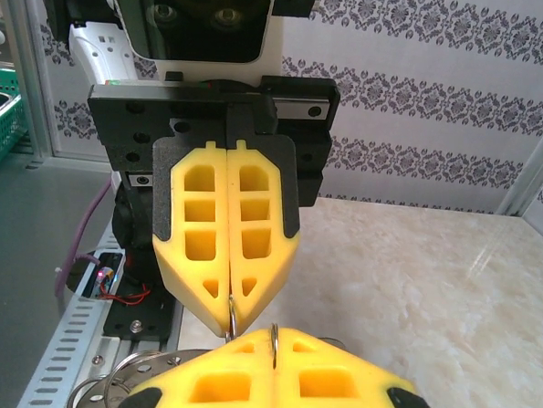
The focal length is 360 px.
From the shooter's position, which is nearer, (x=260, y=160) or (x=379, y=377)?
(x=379, y=377)

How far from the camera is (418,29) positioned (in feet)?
2.076

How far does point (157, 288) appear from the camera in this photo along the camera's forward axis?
0.436 m

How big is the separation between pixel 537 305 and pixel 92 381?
0.621 metres

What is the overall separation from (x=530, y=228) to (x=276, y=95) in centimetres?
82.4

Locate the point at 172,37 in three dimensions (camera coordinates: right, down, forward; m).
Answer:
(-0.032, -0.055, 0.119)

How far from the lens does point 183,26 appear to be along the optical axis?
0.373 ft

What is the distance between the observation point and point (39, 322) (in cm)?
38.1

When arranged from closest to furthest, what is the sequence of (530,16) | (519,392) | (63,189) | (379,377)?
(379,377) < (519,392) < (63,189) < (530,16)

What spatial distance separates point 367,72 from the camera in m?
0.666

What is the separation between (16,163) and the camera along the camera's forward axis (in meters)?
0.631

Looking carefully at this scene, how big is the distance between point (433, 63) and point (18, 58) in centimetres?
71.2

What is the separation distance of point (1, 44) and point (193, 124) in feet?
3.544

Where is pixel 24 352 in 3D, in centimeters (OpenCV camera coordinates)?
(-24.5, 14.8, 35.0)

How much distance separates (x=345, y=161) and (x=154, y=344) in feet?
1.736

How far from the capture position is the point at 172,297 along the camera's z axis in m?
0.434

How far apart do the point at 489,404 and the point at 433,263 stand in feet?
0.793

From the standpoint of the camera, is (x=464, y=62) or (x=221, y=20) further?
(x=464, y=62)

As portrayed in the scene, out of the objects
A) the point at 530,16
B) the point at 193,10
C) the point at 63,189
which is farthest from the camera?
the point at 530,16

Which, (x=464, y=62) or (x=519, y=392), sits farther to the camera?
(x=464, y=62)

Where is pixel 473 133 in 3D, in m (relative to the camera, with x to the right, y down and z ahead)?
(0.427, -0.149, 0.754)

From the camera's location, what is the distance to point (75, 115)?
656mm

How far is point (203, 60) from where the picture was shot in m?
0.134
